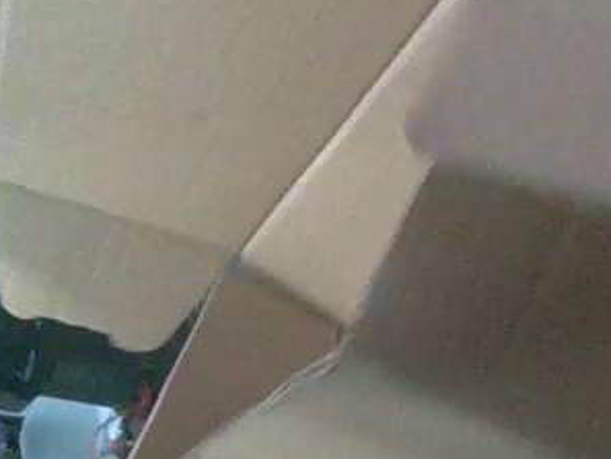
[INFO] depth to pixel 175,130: 22.9 centimetres
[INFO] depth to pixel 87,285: 29.5 centimetres
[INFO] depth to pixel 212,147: 23.4 centimetres
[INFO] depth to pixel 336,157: 22.6 centimetres
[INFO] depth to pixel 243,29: 19.6 centimetres
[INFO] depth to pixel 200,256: 27.9 centimetres
